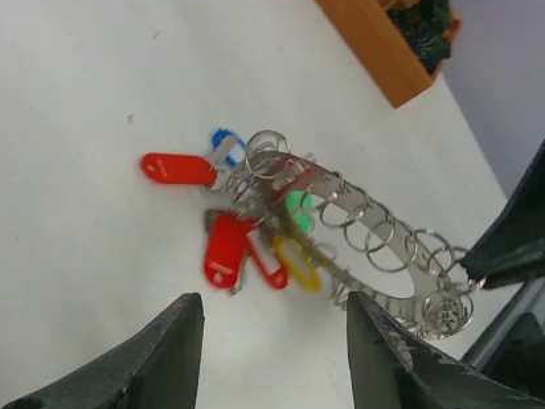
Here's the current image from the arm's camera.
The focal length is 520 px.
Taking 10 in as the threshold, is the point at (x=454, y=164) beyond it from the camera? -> yes
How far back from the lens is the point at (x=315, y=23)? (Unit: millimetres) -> Roughly 520 mm.
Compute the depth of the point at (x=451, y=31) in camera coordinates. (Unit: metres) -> 0.694 m or so.
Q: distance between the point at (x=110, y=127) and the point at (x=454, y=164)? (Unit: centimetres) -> Around 45.1 cm.
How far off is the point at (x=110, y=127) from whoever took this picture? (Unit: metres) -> It's about 0.286 m away.
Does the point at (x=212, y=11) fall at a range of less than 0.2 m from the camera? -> no
